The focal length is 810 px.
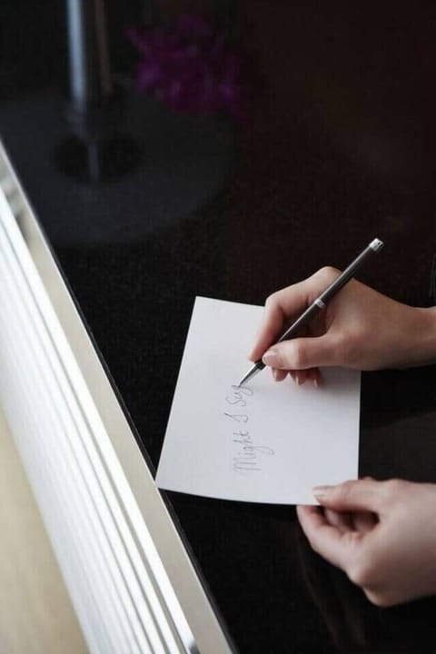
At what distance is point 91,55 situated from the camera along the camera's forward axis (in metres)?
1.11

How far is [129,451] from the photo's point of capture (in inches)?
29.0

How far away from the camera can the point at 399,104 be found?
1.03 m

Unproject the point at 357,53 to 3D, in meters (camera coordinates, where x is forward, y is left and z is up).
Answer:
(1.10, -0.19, 0.37)

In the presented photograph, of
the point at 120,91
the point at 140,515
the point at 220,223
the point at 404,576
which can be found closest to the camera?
the point at 404,576

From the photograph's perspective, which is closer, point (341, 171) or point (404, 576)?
point (404, 576)

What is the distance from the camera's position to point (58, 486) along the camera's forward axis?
40.9 inches

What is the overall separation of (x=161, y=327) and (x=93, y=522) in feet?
0.84

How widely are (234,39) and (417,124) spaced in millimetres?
288

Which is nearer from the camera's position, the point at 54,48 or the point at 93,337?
the point at 93,337

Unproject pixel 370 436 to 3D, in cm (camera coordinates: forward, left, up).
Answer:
(73, -14, -10)

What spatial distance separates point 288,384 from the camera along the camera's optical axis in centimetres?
77

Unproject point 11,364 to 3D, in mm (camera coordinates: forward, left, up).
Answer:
(1147, 292, -53)

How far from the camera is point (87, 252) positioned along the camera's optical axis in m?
0.89

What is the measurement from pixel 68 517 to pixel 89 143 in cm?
47

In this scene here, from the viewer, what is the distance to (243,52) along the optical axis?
43.6 inches

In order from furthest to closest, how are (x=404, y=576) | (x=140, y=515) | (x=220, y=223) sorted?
(x=220, y=223) → (x=140, y=515) → (x=404, y=576)

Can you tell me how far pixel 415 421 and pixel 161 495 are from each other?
0.79ft

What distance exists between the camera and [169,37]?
3.69 feet

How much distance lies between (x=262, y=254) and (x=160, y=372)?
19 centimetres

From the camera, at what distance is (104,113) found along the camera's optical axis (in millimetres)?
1053
